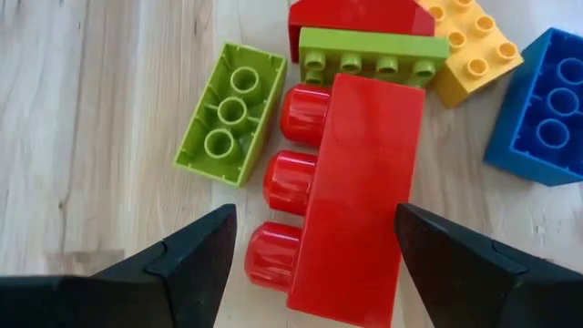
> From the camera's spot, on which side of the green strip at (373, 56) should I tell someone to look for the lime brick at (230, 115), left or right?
left
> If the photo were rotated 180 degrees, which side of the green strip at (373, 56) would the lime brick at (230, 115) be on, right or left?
right
